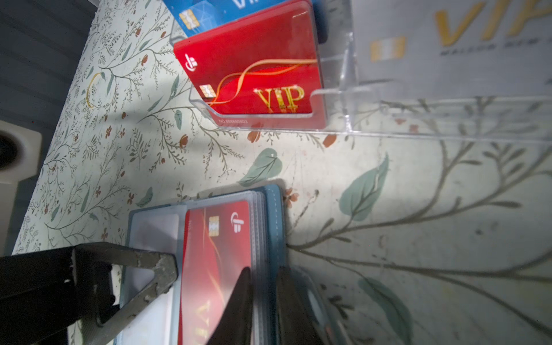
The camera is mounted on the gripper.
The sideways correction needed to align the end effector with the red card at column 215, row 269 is 28 mm to the left.
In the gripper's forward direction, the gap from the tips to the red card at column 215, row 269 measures 12 mm.
